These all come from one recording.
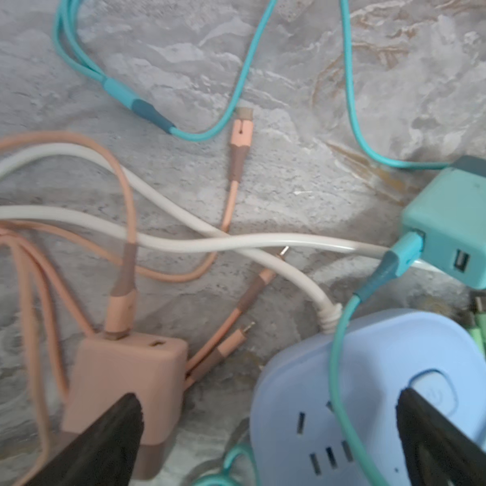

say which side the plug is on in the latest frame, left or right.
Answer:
right
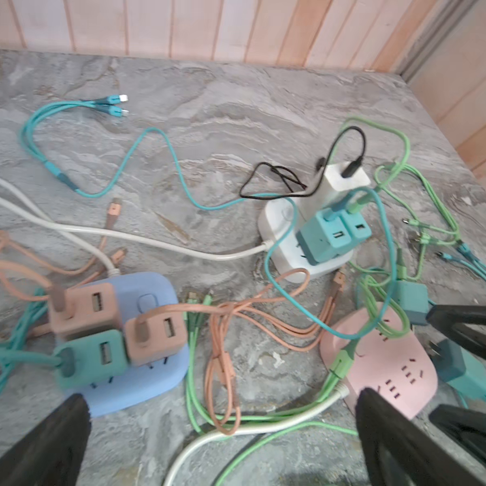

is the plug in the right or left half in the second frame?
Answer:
left
